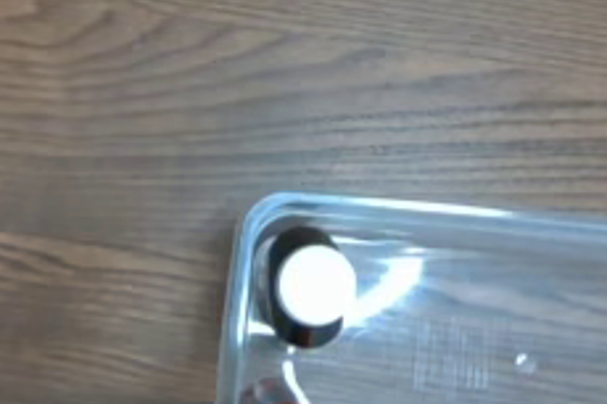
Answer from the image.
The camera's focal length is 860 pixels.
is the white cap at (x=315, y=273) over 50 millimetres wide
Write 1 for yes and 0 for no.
0
